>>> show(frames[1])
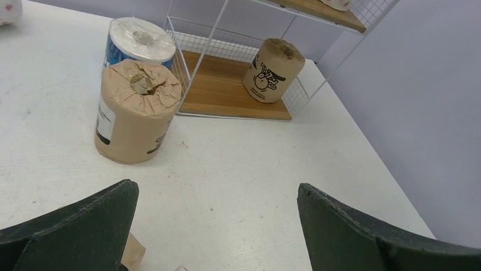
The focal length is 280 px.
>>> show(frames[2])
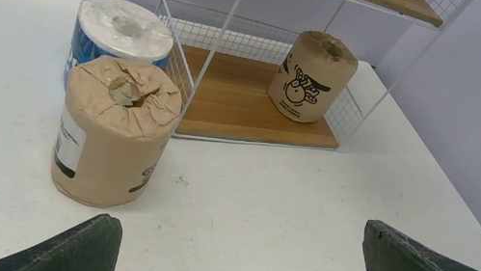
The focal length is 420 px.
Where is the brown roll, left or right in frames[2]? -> Right
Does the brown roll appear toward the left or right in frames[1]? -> Left
